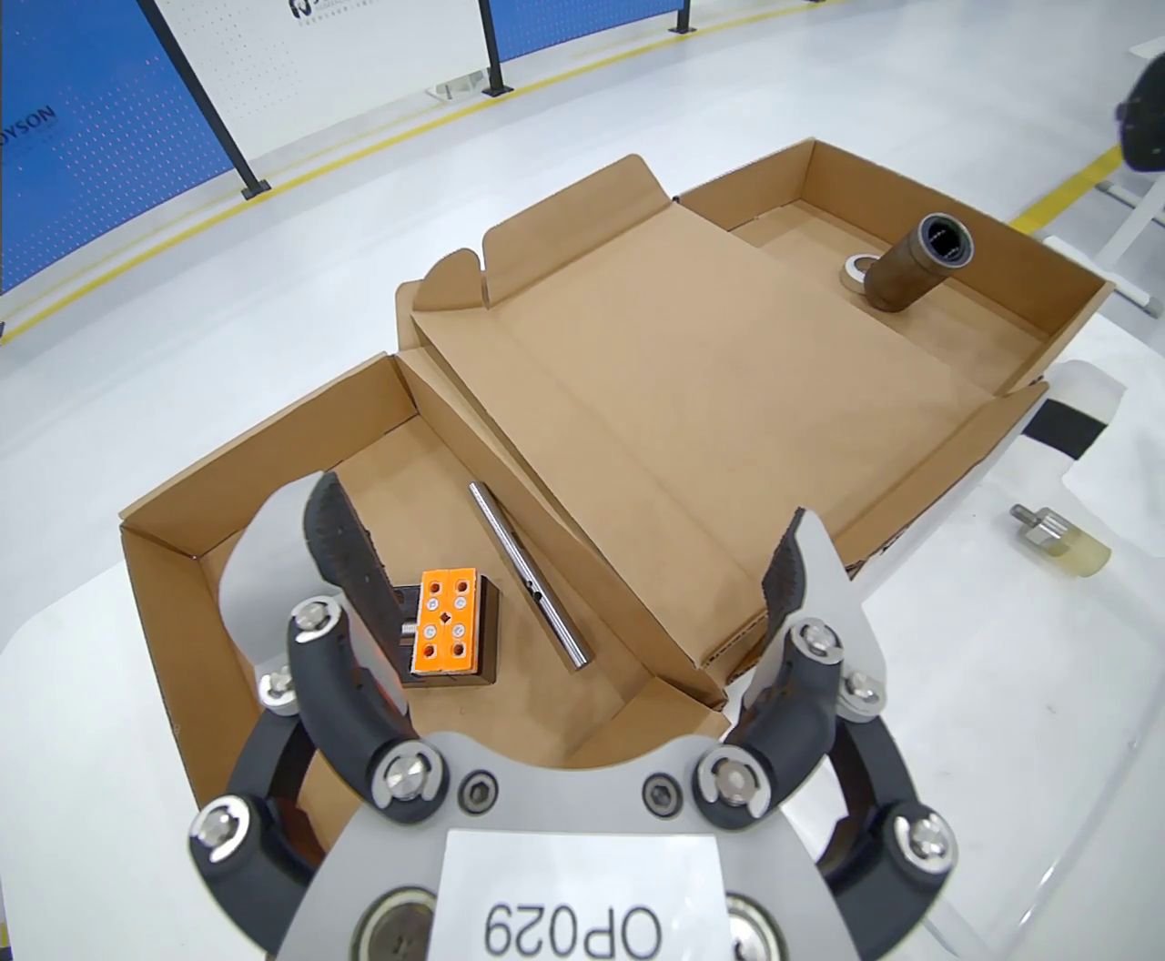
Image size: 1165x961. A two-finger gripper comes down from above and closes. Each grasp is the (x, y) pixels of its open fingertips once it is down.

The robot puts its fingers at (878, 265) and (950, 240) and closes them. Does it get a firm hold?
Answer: Yes

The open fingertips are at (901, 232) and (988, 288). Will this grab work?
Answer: Yes

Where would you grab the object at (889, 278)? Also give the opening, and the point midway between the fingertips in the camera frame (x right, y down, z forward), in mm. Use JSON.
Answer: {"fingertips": [[890, 238], [967, 286]], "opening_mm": 78, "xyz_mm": [309, -194, 352]}

